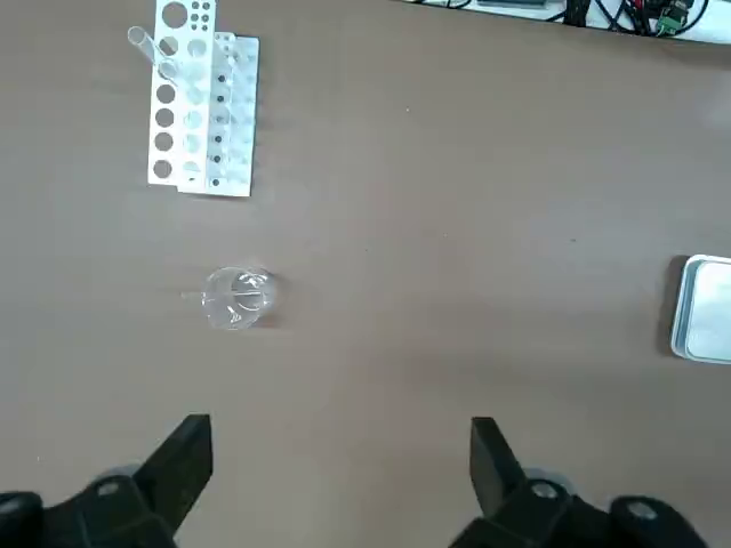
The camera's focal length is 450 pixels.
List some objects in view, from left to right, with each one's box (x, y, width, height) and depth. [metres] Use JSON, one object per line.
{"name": "white test tube rack", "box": [128, 0, 131, 196], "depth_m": 0.523}
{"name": "clear test tube", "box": [128, 26, 75, 78], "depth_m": 0.506}
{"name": "clear plastic container", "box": [184, 267, 92, 63], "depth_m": 0.636}

